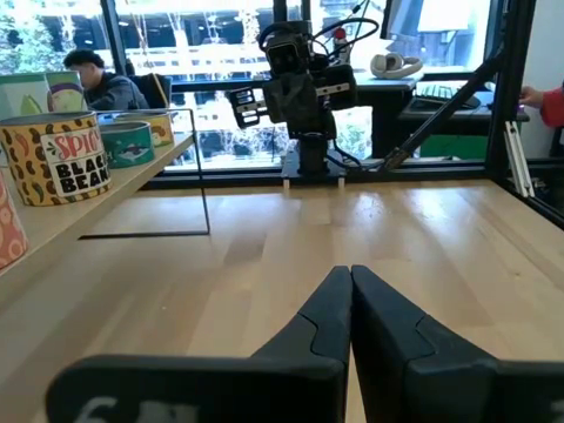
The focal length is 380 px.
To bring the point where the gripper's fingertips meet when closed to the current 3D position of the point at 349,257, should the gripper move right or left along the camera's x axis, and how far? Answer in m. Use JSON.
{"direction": "right", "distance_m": 0.067}

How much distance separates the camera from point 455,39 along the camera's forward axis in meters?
3.03

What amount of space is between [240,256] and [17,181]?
0.27 m

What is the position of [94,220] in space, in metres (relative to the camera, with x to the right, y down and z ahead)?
(-0.130, 0.006, 0.275)

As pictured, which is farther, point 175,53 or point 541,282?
point 175,53

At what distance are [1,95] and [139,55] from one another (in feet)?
10.67

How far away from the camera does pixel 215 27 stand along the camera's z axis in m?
3.10

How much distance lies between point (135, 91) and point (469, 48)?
2648mm

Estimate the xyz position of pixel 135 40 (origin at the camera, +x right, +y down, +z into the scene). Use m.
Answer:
(-1.196, -1.405, 3.221)

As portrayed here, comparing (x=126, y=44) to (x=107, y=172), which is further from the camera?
(x=126, y=44)

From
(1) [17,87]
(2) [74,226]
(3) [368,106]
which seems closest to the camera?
(2) [74,226]

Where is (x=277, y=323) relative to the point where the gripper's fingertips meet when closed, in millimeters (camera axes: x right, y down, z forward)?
(-22, 89, 261)

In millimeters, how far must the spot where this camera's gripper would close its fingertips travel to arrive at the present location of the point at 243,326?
282

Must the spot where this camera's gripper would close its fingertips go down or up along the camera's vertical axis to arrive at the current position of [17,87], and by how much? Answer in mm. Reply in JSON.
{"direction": "up", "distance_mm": 136}

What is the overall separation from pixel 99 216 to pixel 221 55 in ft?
10.39

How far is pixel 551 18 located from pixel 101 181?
334.7cm

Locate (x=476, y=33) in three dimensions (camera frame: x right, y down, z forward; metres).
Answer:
(1.582, -1.450, 2.974)

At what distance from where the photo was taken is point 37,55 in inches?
128.85

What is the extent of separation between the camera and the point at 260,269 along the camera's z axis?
1.534ft

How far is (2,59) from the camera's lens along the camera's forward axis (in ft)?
10.85

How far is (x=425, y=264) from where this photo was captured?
447 millimetres

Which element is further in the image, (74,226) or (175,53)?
(175,53)

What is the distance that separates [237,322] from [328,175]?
42.7cm

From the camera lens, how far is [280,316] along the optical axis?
37.9 cm

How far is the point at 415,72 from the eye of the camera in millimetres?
1275

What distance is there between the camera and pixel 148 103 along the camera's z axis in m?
3.00

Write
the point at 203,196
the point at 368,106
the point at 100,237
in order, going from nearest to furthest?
the point at 100,237
the point at 203,196
the point at 368,106
